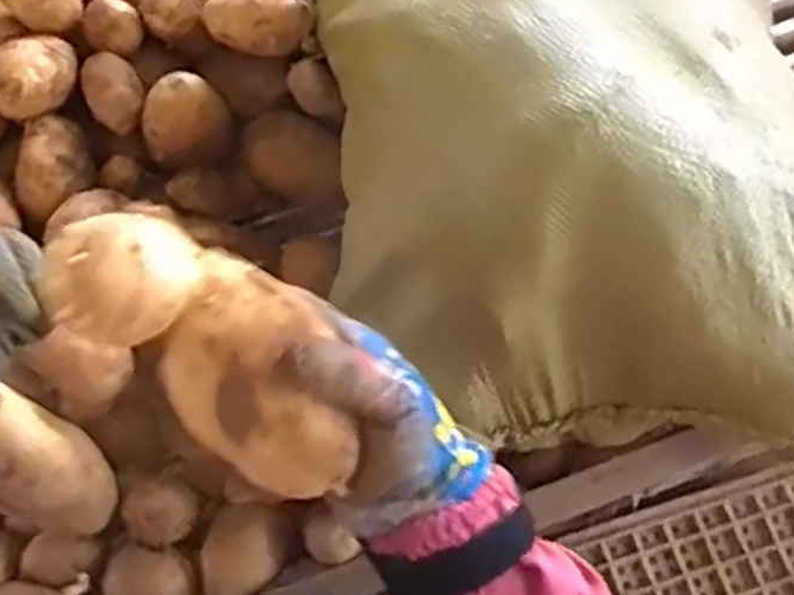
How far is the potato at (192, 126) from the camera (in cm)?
69.8
